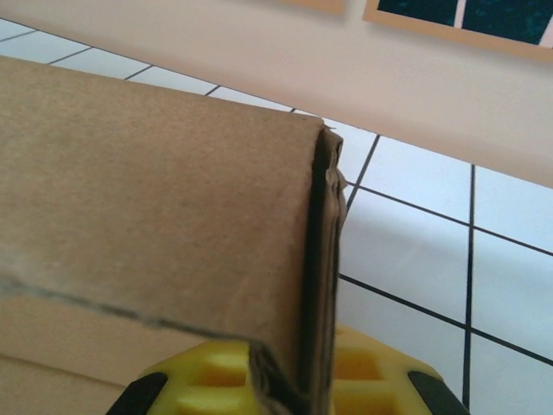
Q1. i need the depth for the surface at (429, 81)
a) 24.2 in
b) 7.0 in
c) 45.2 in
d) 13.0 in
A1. d

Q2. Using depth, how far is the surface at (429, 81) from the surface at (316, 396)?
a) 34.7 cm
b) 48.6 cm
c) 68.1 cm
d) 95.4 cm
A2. a

